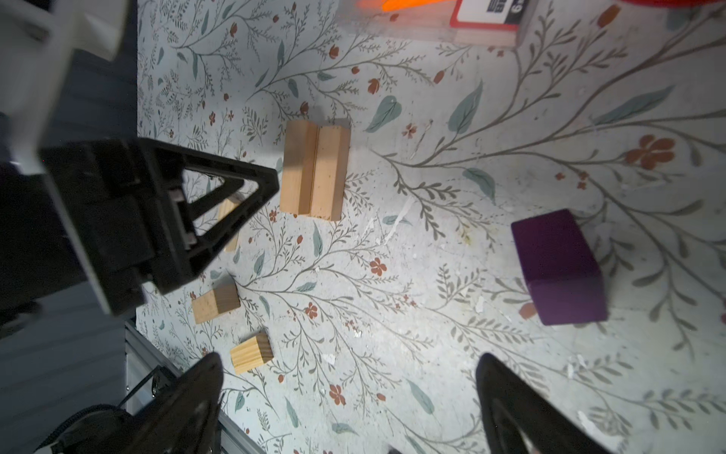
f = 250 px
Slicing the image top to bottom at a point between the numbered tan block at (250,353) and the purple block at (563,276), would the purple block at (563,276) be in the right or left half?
right
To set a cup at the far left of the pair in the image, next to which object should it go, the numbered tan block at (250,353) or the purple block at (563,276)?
the numbered tan block
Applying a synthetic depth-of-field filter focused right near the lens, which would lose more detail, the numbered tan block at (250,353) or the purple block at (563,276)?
the numbered tan block
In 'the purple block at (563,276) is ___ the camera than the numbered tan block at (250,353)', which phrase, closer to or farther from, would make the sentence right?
closer to
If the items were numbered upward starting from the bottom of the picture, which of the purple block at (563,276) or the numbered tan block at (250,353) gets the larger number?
the purple block
